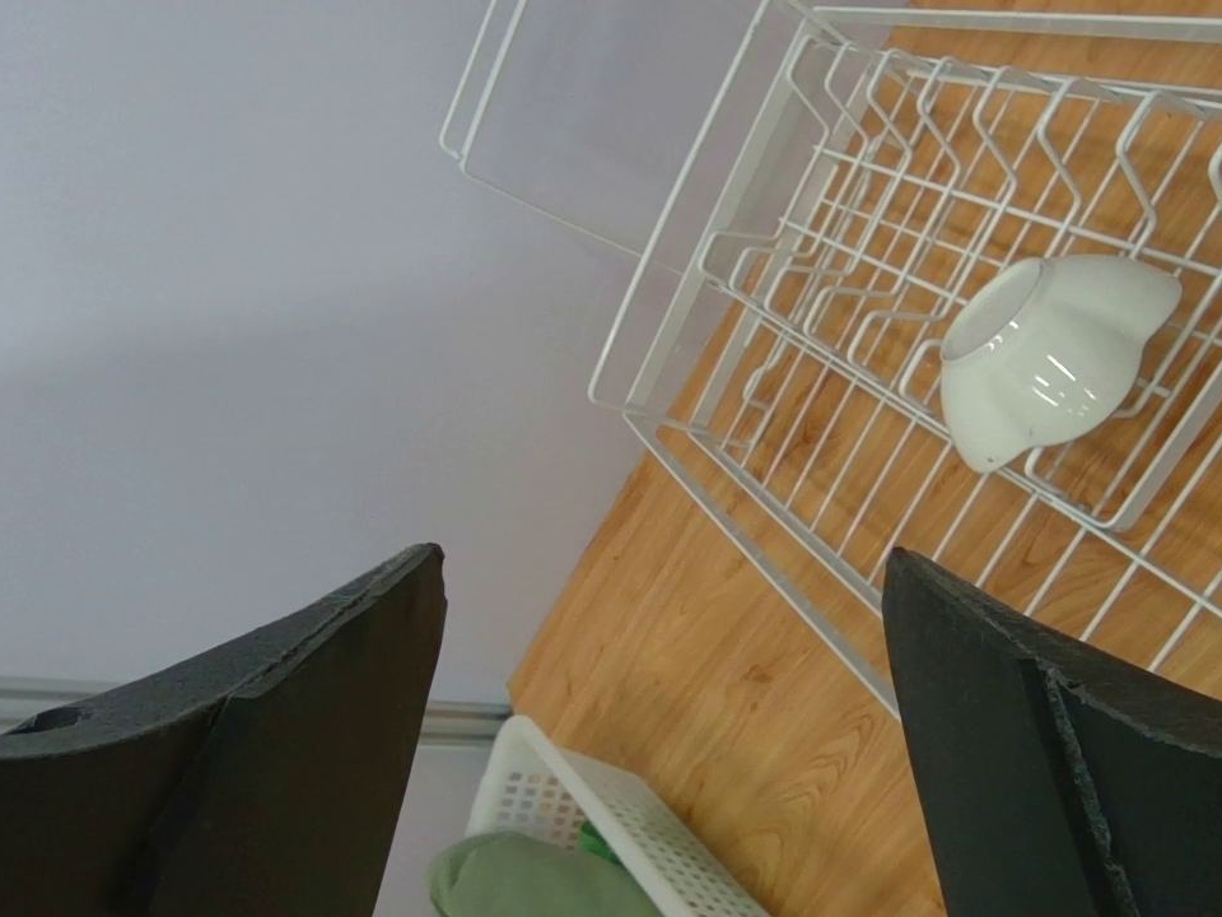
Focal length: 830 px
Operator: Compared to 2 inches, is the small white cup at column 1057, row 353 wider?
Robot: Yes
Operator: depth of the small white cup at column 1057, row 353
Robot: 11.6 inches
